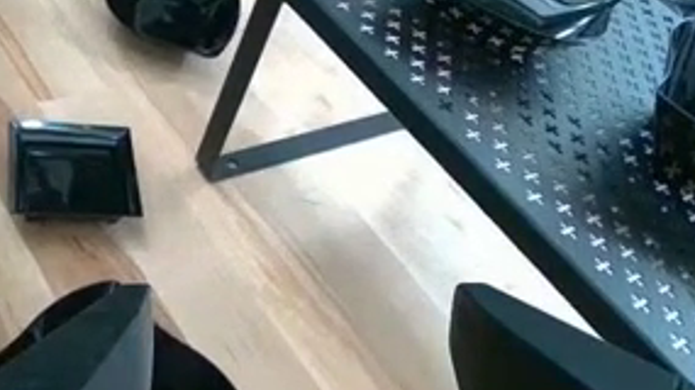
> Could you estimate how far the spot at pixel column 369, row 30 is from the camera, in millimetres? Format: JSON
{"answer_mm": 324}
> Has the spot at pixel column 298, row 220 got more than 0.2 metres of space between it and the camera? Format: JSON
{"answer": true}
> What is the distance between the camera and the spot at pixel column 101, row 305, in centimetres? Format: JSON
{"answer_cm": 9}
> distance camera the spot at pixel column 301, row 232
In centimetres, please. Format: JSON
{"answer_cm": 43}
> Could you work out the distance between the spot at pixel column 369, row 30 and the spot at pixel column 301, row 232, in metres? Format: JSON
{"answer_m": 0.14}
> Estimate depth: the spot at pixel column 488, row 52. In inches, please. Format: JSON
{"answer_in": 14}
